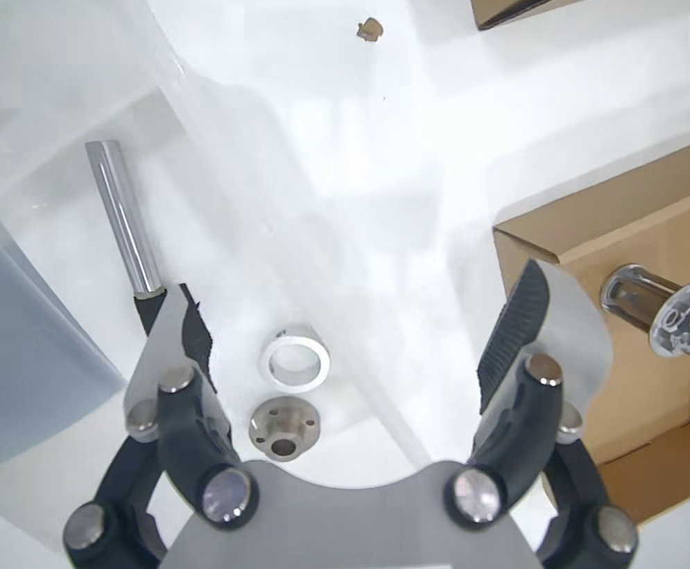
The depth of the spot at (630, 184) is 20 cm.
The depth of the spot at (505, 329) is 9 cm.
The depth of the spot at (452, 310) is 26 cm.
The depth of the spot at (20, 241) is 21 cm.
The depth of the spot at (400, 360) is 27 cm.
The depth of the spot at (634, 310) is 22 cm.
